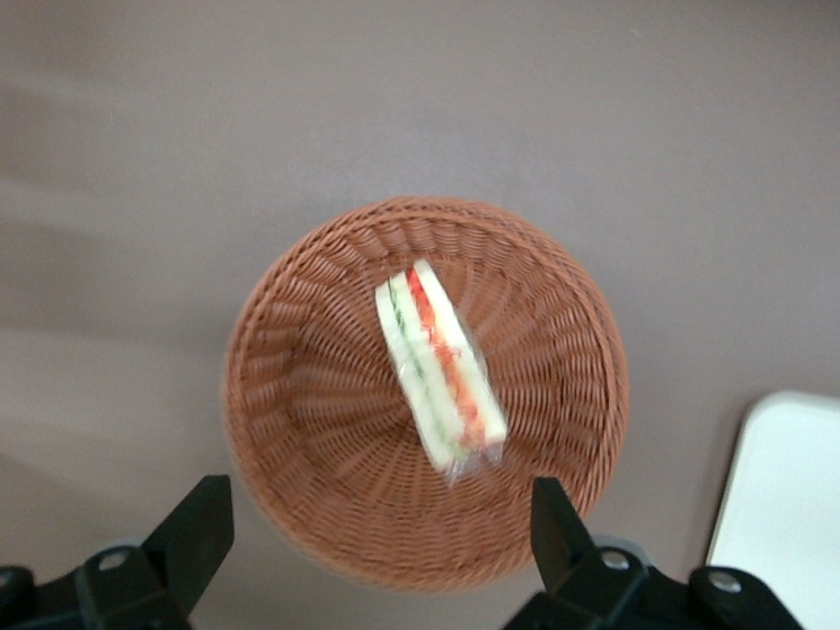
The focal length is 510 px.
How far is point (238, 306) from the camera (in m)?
0.413
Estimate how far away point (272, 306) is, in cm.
36.8
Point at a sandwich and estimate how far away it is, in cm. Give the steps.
Pixel: (440, 374)
Endpoints: (400, 384), (479, 354)
Span in the image = √((479 - 400)² + (384 - 354)²) = 85 px
Physical span ≈ 5.6 cm
Depth = focal length · physical span / span in the image = 510 · 5.6 / 85 = 33.6 cm
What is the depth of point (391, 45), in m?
0.390
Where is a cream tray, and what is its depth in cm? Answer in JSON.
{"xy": [788, 513], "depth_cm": 43.1}
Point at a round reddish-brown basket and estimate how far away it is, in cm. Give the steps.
Pixel: (303, 395)
Endpoints: (273, 521), (577, 262)
Span in the image = √((577 - 273)² + (521 - 262)²) = 399 px
Physical span ≈ 29.1 cm
Depth = focal length · physical span / span in the image = 510 · 29.1 / 399 = 37.2 cm
